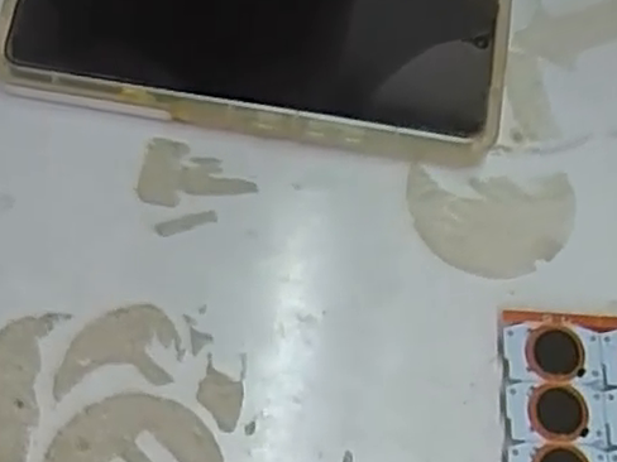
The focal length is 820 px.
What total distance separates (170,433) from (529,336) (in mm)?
114

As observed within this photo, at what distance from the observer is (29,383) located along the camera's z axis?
0.796ft

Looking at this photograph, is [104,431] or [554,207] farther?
[554,207]

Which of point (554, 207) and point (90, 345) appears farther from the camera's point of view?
point (554, 207)

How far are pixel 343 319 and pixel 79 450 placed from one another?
0.09 m

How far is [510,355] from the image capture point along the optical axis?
0.840 feet

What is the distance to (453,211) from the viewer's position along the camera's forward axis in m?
0.28

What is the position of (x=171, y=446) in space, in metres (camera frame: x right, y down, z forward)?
(-0.041, 0.065, 0.240)

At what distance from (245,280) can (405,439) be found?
7.0 cm

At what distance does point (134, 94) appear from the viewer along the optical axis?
268mm

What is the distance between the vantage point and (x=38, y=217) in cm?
26.3

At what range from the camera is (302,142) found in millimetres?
276

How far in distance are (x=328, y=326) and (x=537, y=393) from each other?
0.07 meters

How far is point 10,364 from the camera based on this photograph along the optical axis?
244 millimetres

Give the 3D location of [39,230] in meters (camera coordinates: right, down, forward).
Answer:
(-0.087, 0.000, 0.261)

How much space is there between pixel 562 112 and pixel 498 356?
9.1cm

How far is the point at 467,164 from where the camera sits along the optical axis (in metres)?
0.28

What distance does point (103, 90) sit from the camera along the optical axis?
0.879 feet

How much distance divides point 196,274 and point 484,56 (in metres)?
0.12

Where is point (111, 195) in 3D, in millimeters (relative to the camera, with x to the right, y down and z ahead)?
(-65, -12, 267)
